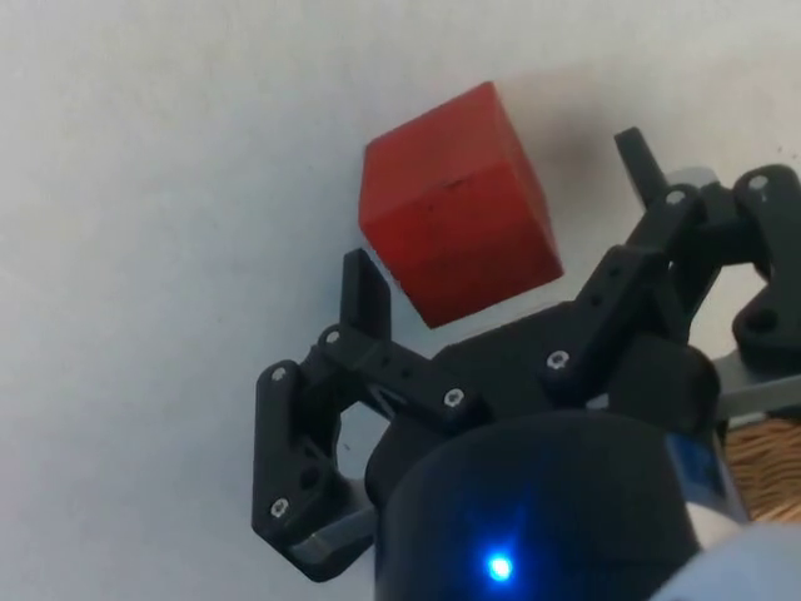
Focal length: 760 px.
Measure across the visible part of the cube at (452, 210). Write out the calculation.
Physical span ≈ 6.7 cm
Endpoints: (410, 122), (496, 303)
Apparent span = √((496 − 410)² + (303 − 122)²) = 200 px
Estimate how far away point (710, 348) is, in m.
0.33
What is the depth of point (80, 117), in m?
0.26
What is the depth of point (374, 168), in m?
0.25
